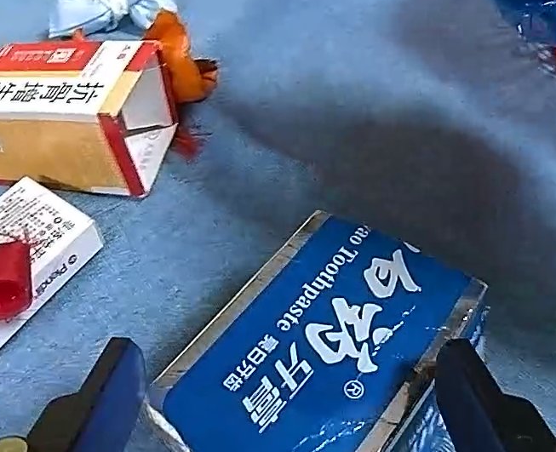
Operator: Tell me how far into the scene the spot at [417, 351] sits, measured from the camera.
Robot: about 125 millimetres
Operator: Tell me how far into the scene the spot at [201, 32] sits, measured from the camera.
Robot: about 299 millimetres
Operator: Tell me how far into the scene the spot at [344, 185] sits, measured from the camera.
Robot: about 218 millimetres
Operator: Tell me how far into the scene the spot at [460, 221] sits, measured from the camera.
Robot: about 208 millimetres
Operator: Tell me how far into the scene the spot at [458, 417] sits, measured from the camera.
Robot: about 98 millimetres
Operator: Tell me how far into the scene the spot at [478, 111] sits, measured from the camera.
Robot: about 261 millimetres
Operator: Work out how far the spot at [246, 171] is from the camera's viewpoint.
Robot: about 221 millimetres
